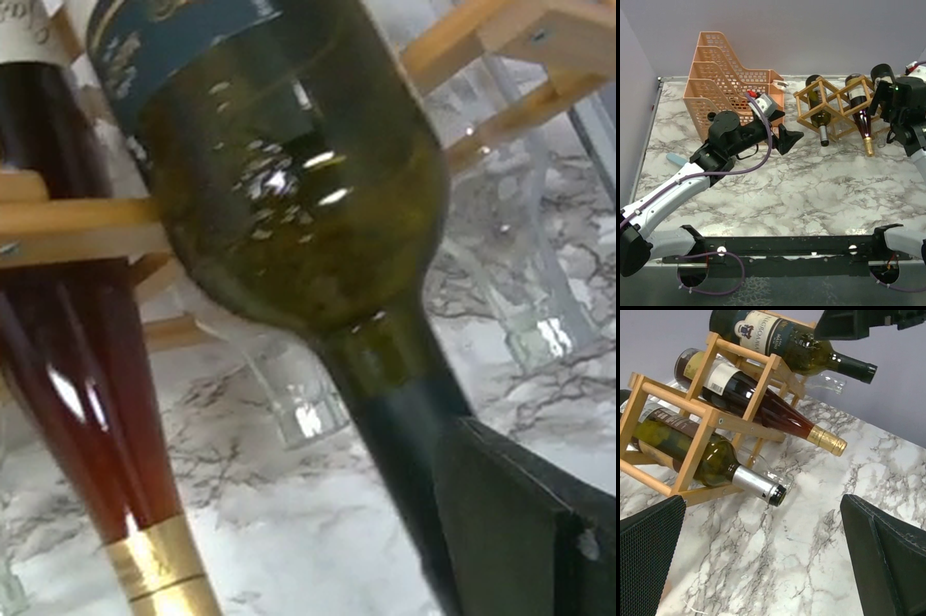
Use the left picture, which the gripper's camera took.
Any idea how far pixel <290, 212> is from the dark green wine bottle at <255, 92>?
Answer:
2.9 cm
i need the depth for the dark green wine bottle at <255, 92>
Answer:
21.0 cm
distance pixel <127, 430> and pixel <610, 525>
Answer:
21.4 cm
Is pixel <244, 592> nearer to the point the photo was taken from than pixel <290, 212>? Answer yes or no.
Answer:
no
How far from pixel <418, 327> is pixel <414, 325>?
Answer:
0.1 cm
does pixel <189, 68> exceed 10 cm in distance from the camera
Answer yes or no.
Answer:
yes
